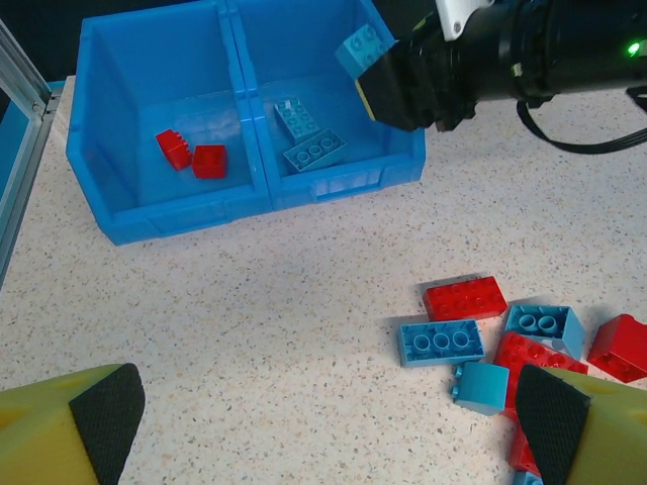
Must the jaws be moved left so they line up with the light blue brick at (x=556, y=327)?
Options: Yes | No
No
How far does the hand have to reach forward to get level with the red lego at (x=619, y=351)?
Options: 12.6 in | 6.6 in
6.6 in
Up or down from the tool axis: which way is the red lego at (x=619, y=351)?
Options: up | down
down
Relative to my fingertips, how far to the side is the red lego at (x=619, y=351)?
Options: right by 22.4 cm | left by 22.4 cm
right by 22.4 cm
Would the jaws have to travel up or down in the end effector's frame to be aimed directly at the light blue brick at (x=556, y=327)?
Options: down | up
down
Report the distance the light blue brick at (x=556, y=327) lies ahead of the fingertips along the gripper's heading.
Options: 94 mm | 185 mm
185 mm
